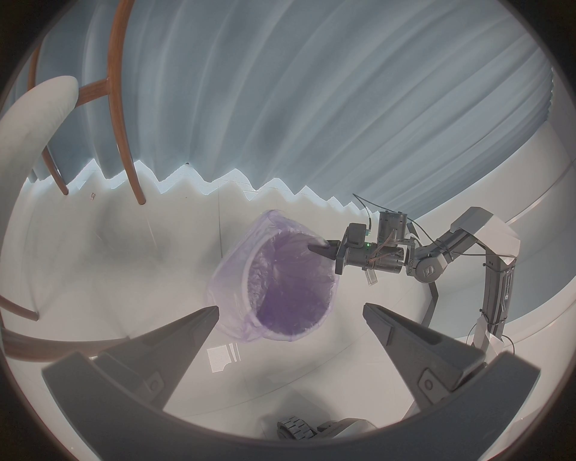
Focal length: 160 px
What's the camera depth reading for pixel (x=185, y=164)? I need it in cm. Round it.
About 54 centimetres.
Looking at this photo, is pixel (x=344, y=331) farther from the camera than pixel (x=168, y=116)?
Yes.
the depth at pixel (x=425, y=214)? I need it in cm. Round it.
About 162 centimetres.
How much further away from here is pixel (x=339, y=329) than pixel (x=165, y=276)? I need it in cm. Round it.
About 20 centimetres.
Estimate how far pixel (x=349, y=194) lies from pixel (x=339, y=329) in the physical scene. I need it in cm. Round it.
About 75 centimetres.
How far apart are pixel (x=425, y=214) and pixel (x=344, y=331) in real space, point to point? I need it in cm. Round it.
About 197 centimetres.
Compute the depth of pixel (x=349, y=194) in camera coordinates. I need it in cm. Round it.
About 92 centimetres.
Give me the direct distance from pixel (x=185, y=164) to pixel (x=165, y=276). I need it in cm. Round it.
About 44 centimetres.
